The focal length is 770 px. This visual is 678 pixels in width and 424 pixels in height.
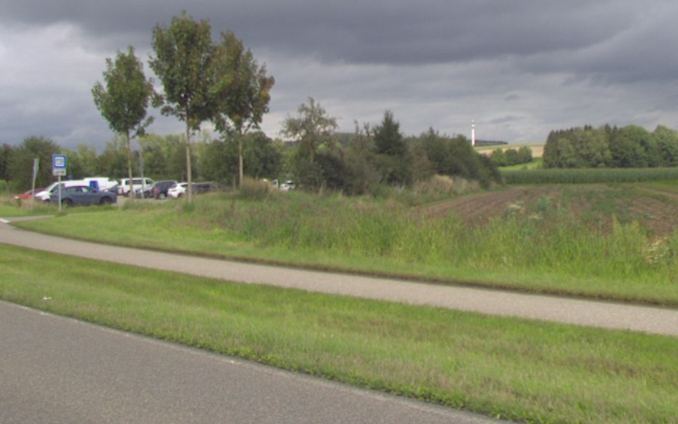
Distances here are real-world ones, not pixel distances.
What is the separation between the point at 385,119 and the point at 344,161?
55.0ft

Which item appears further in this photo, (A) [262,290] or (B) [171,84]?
(B) [171,84]

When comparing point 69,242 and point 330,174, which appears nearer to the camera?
point 69,242

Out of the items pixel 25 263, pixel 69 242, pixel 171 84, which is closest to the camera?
pixel 25 263

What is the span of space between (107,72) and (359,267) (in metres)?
22.2

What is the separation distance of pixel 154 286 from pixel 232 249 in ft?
21.3

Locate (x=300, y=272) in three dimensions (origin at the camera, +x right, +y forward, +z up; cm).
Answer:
(-80, 1565, -117)

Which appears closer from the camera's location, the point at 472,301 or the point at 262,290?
the point at 472,301

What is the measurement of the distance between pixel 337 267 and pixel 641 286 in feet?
19.3

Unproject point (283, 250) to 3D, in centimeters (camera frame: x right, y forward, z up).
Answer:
(-137, 1870, -90)

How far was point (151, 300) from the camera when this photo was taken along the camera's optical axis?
11.8 meters

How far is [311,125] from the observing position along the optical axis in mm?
42285

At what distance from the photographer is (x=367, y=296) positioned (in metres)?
11.7

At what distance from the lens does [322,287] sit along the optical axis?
1298 centimetres

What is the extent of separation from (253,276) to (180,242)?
319 inches

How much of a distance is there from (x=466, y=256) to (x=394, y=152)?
43.7 m

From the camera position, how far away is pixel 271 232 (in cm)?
1926

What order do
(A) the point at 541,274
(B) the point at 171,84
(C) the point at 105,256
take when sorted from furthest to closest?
(B) the point at 171,84
(C) the point at 105,256
(A) the point at 541,274

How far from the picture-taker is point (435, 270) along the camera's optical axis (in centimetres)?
1417

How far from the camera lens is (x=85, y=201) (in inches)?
2056

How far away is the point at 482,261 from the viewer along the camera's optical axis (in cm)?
1461

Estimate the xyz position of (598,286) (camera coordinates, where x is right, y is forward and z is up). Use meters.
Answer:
(3.96, 11.94, -1.09)

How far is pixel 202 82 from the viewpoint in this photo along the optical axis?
88.5ft
